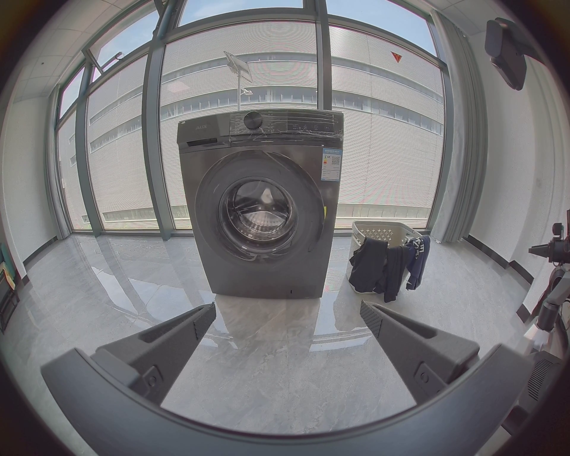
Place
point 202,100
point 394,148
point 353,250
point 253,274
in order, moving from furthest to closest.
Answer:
point 394,148 → point 202,100 → point 353,250 → point 253,274

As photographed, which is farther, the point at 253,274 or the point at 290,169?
the point at 253,274

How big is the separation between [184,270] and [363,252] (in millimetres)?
1106

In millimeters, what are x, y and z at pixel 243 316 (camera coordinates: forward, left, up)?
(671, 196, -425)

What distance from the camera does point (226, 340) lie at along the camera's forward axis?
548 mm

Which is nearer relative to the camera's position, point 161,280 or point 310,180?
point 310,180

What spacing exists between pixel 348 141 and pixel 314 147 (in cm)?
94.2

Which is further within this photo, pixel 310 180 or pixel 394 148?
pixel 394 148

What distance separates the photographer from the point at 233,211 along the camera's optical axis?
581mm

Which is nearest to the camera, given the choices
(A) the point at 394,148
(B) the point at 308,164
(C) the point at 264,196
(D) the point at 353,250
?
(B) the point at 308,164

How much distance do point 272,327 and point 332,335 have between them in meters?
0.269

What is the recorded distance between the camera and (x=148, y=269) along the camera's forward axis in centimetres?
91.3

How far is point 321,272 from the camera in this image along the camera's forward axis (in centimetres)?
67.9

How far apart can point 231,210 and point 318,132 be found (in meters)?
0.418

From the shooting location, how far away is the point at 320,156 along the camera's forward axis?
0.476 m

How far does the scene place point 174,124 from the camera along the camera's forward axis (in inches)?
40.20

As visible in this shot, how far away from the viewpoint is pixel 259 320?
0.651m

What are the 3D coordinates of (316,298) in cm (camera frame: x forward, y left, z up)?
(77.2, -17.1, -37.7)

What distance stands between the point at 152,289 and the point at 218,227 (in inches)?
27.74

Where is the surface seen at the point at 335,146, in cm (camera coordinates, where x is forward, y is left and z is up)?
(46.1, -16.8, 27.0)

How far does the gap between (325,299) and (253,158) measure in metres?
0.750

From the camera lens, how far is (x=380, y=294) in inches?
29.81

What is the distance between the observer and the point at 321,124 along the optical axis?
43.2 cm
